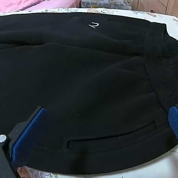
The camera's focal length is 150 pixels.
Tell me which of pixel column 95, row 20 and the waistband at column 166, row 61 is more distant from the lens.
pixel column 95, row 20
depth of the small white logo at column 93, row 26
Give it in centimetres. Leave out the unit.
37.7
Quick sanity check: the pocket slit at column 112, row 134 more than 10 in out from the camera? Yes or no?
no
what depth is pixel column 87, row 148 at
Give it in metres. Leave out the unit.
0.163
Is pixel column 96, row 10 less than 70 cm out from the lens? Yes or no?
yes
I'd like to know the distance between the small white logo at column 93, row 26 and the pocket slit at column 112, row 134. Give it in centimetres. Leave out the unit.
30.8
